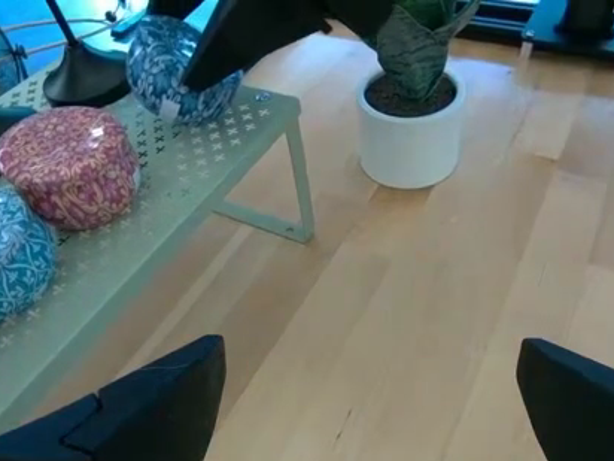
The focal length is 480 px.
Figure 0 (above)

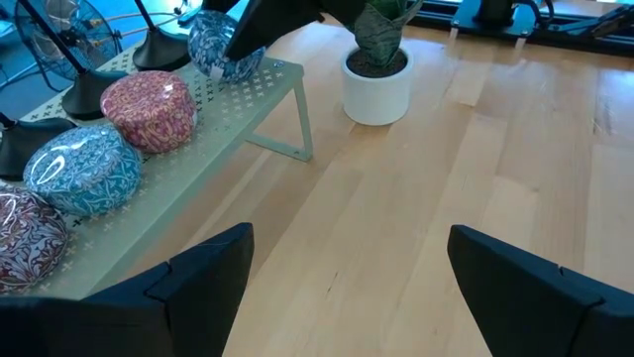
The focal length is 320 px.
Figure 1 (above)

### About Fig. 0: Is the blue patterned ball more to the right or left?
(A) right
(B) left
B

